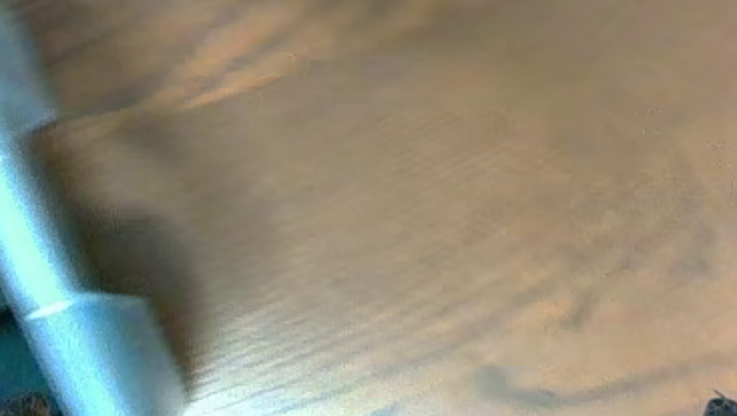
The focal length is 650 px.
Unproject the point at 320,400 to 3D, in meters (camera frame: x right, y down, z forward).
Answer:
(-0.025, 0.099, 0.336)

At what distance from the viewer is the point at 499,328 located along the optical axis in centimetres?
34.1

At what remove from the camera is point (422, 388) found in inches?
13.30

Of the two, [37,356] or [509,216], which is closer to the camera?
[37,356]

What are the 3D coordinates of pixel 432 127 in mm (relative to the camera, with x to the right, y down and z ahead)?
(34, -43, 346)

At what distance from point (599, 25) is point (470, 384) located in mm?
205

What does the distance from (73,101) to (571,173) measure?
0.870ft

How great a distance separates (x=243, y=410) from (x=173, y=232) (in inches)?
3.89

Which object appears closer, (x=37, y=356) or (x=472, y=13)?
(x=37, y=356)

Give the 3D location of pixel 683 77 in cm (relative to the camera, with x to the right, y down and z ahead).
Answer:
(17.2, -7.1, 35.2)

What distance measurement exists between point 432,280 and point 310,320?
6.7 cm

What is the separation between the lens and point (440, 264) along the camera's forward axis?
13.46 inches

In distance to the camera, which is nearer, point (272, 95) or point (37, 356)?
point (37, 356)

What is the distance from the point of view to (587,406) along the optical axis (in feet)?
1.116

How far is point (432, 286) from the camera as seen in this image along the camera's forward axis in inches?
13.43

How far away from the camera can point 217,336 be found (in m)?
0.336

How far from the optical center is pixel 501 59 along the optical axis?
35.0 centimetres

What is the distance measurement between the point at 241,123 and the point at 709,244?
0.844ft

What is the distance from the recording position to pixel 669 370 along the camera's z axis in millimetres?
343

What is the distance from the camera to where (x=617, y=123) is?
34.9 cm

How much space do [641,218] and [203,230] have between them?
23.1 cm
